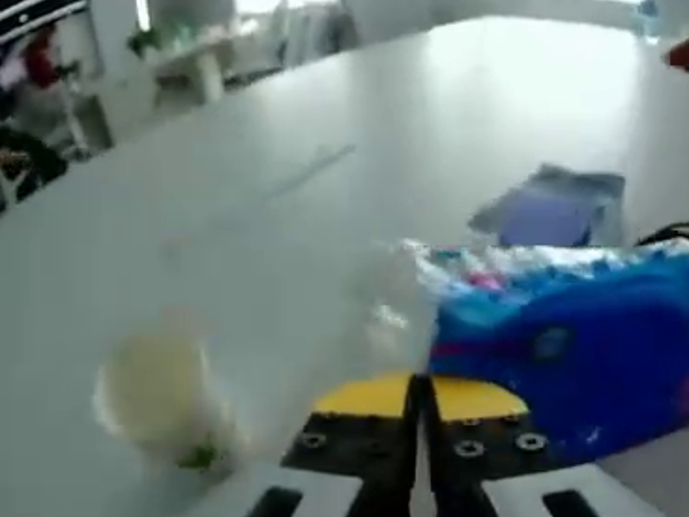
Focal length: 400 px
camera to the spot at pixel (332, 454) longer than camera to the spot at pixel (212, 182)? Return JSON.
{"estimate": false}

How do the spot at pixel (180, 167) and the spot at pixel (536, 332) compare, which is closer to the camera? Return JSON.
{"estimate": "spot at pixel (536, 332)"}

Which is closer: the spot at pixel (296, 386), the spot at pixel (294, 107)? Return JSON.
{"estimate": "spot at pixel (296, 386)"}

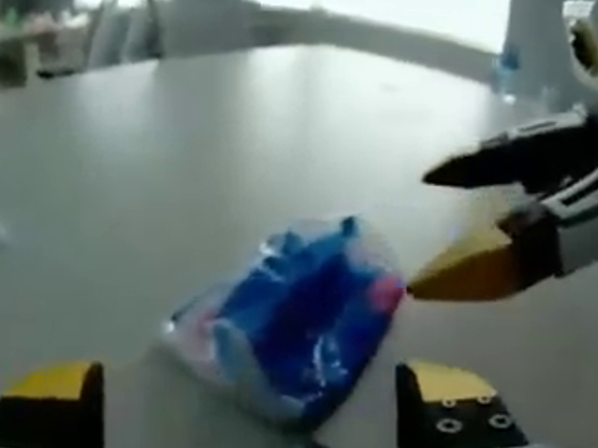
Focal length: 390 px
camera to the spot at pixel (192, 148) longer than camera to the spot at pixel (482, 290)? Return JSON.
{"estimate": true}

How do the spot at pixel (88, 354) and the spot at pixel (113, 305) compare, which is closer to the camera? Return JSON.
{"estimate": "spot at pixel (88, 354)"}

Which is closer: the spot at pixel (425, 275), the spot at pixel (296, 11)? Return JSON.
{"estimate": "spot at pixel (425, 275)"}

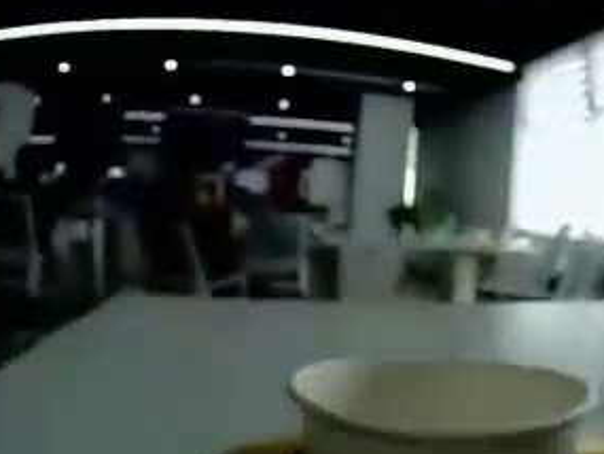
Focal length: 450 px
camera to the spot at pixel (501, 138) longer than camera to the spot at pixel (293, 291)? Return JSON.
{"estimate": true}

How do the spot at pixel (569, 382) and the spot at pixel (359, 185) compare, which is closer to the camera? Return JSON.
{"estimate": "spot at pixel (569, 382)"}

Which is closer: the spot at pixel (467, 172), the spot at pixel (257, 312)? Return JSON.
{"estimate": "spot at pixel (257, 312)"}

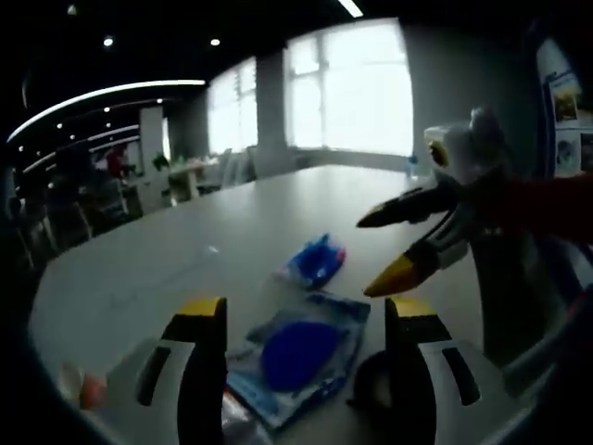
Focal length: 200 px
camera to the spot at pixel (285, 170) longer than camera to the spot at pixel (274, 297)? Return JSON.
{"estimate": true}

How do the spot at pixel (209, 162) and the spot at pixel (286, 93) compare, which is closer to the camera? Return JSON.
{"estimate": "spot at pixel (286, 93)"}

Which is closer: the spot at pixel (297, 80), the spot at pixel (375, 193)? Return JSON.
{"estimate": "spot at pixel (375, 193)"}

